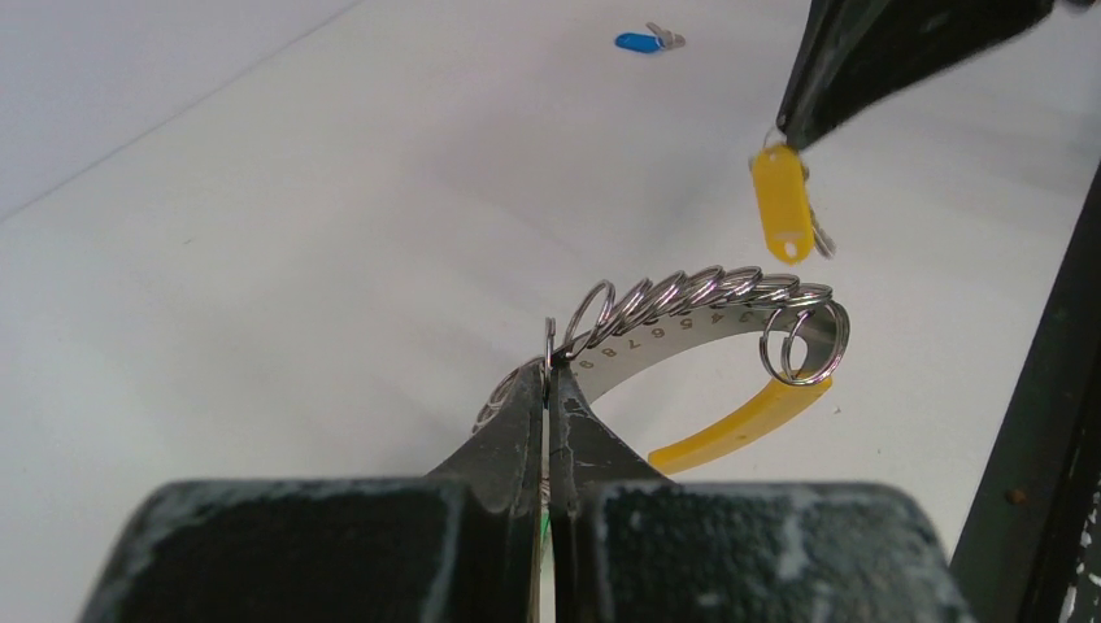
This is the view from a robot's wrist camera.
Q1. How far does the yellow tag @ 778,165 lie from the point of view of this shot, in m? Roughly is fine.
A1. The yellow tag @ 778,165 sits about 0.22 meters away.

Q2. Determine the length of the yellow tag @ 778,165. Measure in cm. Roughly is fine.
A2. My estimate is 5 centimeters.

